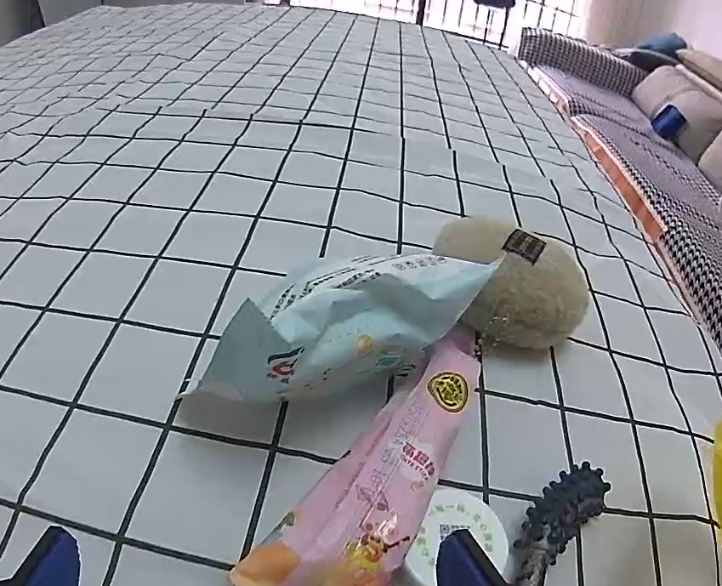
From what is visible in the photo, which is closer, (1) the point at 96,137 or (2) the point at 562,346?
(2) the point at 562,346

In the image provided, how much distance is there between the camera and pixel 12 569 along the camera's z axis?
0.12 meters

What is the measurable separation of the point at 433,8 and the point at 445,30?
192 mm

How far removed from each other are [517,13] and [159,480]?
4.13 m

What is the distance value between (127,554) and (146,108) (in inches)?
14.75

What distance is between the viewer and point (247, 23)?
28.30 inches

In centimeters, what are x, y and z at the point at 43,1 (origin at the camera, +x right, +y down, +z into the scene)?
(-109.5, -119.3, 149.5)

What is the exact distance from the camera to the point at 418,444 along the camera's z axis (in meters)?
0.15

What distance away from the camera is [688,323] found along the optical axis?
0.927 feet

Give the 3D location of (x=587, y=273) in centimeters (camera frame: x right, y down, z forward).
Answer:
(14.0, -1.7, 30.1)

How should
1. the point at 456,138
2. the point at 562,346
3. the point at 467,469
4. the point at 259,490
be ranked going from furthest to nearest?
the point at 456,138 → the point at 562,346 → the point at 467,469 → the point at 259,490

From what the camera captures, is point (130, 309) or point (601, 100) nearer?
point (130, 309)

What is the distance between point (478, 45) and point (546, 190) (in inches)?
22.89

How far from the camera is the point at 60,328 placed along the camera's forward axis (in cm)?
19.7

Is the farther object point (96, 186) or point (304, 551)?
point (96, 186)

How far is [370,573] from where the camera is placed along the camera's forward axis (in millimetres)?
126

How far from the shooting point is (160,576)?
0.13 metres

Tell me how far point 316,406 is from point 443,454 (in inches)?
2.13

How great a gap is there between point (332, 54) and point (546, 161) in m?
0.30

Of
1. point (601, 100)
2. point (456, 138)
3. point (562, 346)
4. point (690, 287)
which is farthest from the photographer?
point (601, 100)

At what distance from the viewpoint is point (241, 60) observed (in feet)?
1.76

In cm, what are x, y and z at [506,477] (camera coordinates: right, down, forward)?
(5.6, 6.5, 18.0)

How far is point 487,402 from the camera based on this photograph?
207 mm
